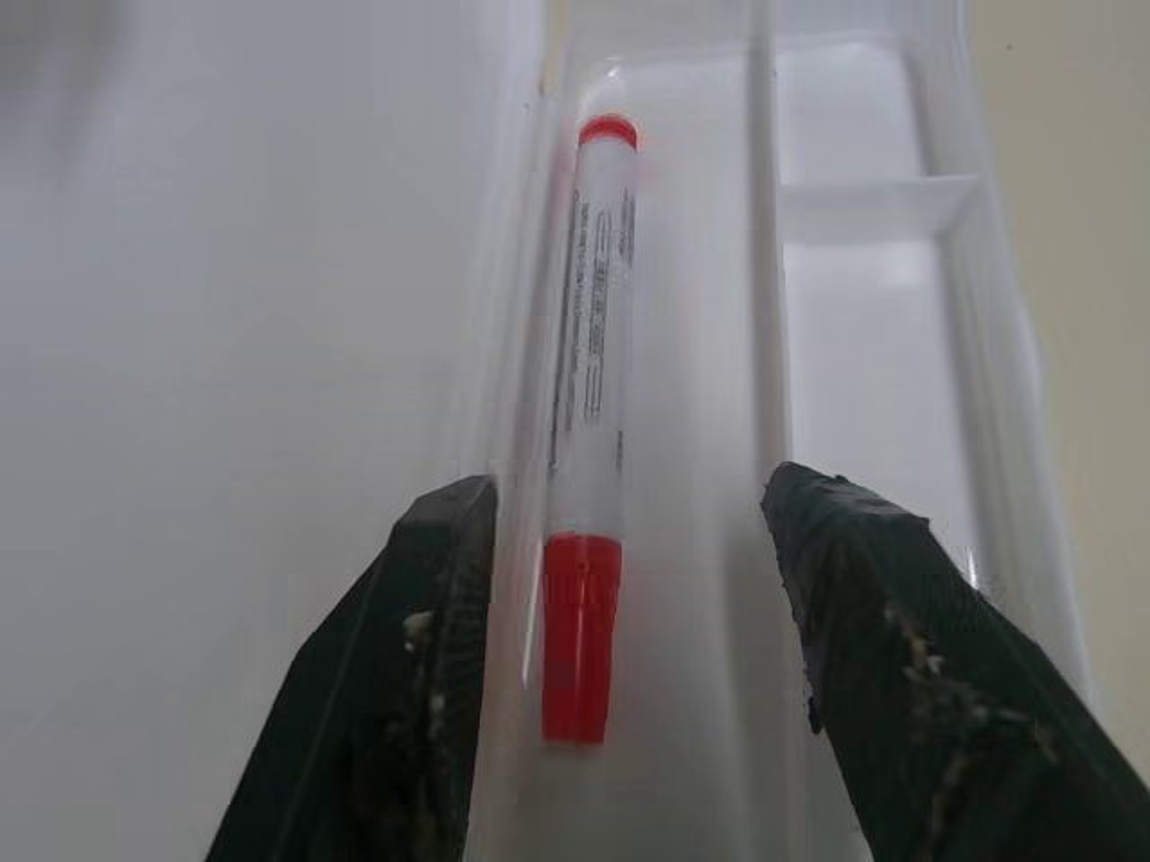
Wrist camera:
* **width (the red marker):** 13 mm
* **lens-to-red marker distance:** 129 mm
